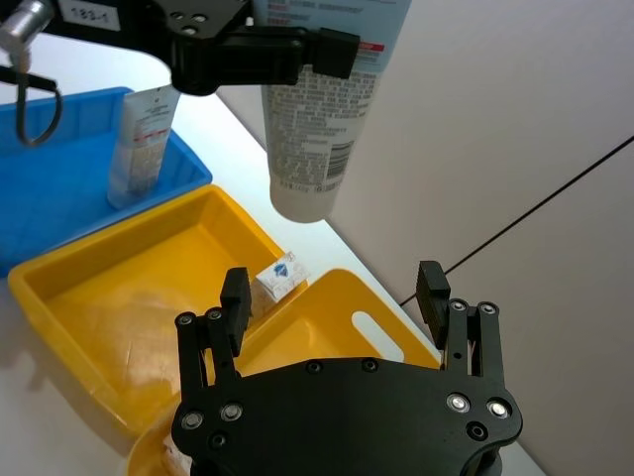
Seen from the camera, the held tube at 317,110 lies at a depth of 18.6 cm.
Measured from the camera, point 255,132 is 67.1 cm away.
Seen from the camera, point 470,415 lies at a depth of 10.3 cm.
